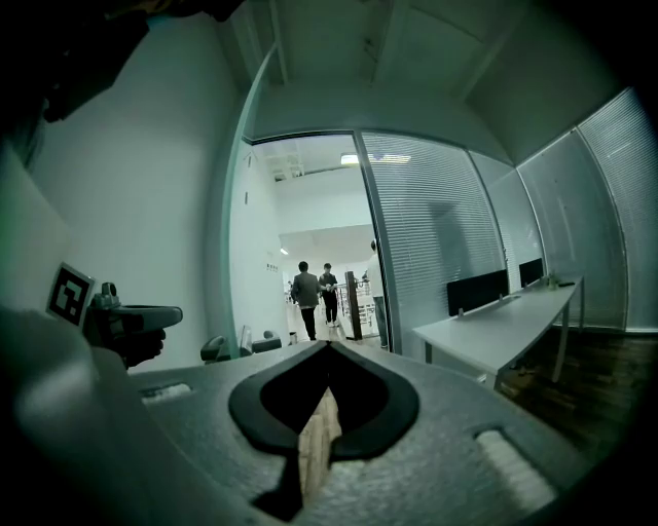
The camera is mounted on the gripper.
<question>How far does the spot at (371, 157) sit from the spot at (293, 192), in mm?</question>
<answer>2114 millimeters</answer>
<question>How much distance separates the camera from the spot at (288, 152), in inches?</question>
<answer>86.0 inches</answer>
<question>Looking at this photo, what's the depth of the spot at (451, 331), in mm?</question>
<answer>671 millimeters</answer>
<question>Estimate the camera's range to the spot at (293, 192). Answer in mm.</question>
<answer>2782 millimeters</answer>
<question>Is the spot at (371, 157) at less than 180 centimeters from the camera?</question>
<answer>Yes</answer>
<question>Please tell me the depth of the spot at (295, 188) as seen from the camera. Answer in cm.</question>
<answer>279.3 centimeters</answer>
